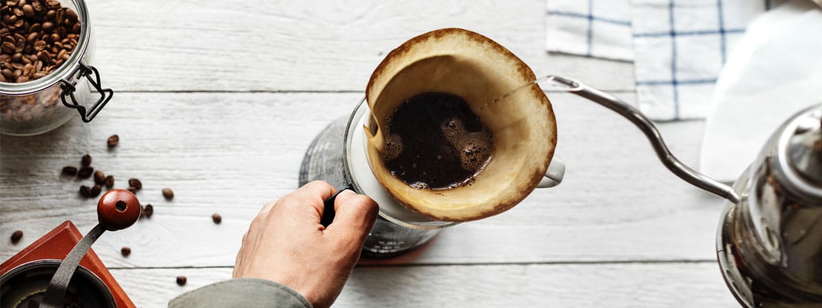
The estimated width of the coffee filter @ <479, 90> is 0.136 m.
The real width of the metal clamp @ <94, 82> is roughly 0.042 m.
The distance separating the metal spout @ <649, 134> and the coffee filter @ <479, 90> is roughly 0.135 m.
